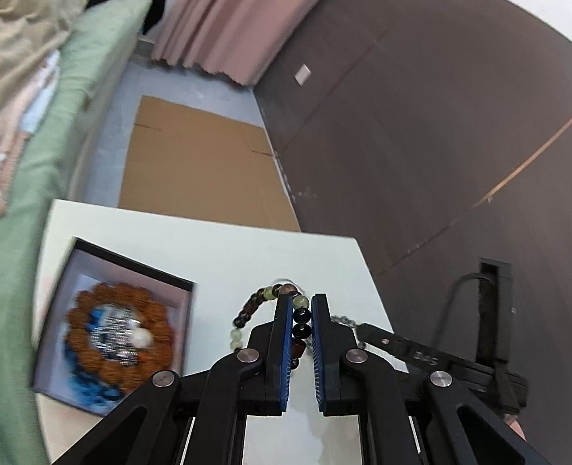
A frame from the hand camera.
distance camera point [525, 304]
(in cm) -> 43.6 centimeters
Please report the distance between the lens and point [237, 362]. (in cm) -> 7.5 centimeters
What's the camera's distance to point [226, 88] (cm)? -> 146.0 centimeters
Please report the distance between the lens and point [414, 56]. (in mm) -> 715 millimeters
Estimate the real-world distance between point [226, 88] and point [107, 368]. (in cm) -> 164.1 centimeters
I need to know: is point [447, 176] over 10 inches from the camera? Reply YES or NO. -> YES
